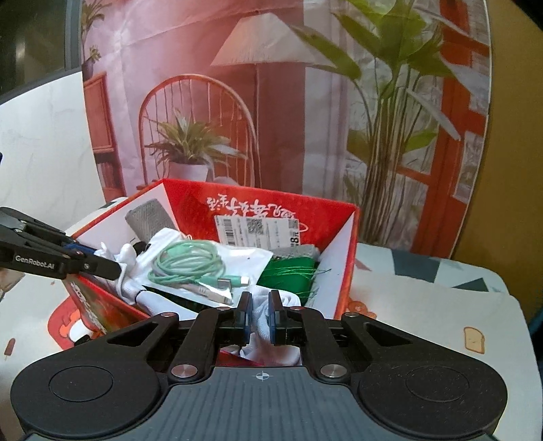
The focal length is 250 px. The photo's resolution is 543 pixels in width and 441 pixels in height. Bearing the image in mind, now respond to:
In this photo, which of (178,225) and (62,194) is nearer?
(178,225)

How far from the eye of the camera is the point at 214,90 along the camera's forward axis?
0.578 meters

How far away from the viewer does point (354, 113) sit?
48.3 centimetres

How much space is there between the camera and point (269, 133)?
0.592m

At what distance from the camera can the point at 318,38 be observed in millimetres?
415

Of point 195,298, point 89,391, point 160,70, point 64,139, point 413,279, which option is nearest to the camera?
point 89,391

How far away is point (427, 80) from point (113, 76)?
37.43 inches

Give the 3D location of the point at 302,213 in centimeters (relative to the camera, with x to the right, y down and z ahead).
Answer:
(5.7, -3.3, 35.0)

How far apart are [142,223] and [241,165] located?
38.3 cm

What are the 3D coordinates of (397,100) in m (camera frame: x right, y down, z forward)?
(0.285, -0.288, 0.422)

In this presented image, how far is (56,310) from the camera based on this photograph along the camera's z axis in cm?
32.5

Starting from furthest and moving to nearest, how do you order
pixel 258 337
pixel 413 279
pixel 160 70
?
pixel 160 70 → pixel 413 279 → pixel 258 337

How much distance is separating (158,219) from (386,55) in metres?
0.545

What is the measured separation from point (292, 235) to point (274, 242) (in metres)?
0.033

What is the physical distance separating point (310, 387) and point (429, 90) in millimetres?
578

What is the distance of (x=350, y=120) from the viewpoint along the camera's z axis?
0.496m

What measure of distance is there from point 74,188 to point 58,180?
4.21 inches

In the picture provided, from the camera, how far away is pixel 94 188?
116.1cm

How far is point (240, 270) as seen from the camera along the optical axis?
0.294 m

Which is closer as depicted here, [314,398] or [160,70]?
[314,398]

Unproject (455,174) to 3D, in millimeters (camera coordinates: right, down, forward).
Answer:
(436, -140, 434)

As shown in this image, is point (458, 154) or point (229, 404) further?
point (458, 154)

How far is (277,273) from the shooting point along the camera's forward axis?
11.61 inches
